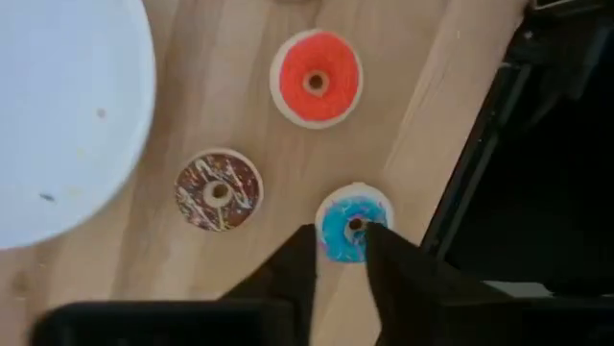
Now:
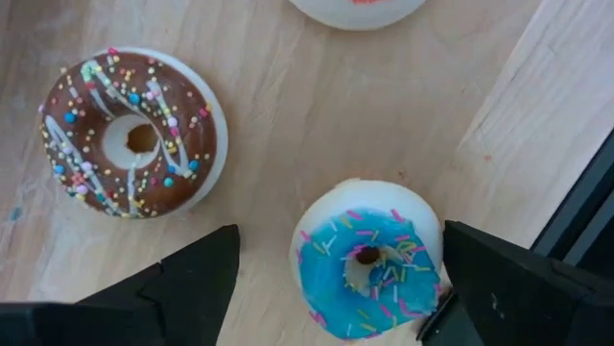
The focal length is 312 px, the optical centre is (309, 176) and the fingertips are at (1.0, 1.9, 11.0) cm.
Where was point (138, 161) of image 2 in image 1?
[221, 202]
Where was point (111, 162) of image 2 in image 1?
[208, 205]
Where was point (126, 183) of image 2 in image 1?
[217, 214]
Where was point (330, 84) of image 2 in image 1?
[312, 151]
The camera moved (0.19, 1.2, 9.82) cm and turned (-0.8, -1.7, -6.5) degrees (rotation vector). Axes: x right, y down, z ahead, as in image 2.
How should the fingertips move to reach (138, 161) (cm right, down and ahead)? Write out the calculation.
Same point in image 1: (221, 202)
Lens distortion: small
Without the rotation = (221, 202) rotated by (0.8, 1.7, 6.5) degrees = (229, 188)
Parallax in x = 229 - 138 = 91 px
Pixels from centre = 229 - 309 = -80 px
Depth = (focal length * move right - pixels from centre * move ahead) / parallax = (312 * 0.19 - (-80) * 9.82) / 91 = (59.28 - (-785.6)) / 91 = 844.88 / 91 = 9.3 cm
Right of the camera = (x - centre x) * depth / focal length = (138 - 309) * 9.3 / 312 = -5.1 cm
Down from the camera = (y - centre y) * depth / focal length = (161 - 176) * 9.3 / 312 = -0.4 cm
Offset = (right, down, depth) - fingertips = (-5.1, -0.4, 9.3) - (1.0, 1.9, 11.0) = (-6.1, -2.3, -1.7) cm
Would closing now pinch that exact spot? no
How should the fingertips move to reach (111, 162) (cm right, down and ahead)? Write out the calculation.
Same point in image 1: (208, 205)
Lens distortion: small
Without the rotation = (208, 205) rotated by (0.8, 1.7, 6.5) degrees = (216, 189)
Parallax in x = 216 - 111 = 105 px
Pixels from centre = 216 - 309 = -93 px
Depth = (focal length * move right - pixels from centre * move ahead) / parallax = (312 * 0.19 - (-93) * 9.82) / 105 = (59.28 - (-913.26)) / 105 = 972.54 / 105 = 9.3 cm
Right of the camera = (x - centre x) * depth / focal length = (111 - 309) * 9.3 / 312 = -5.9 cm
Down from the camera = (y - centre y) * depth / focal length = (162 - 176) * 9.3 / 312 = -0.4 cm
Offset = (right, down, depth) - fingertips = (-5.9, -0.4, 9.3) - (1.0, 1.9, 11.0) = (-6.9, -2.3, -1.7) cm
Would closing now pinch that exact spot? no
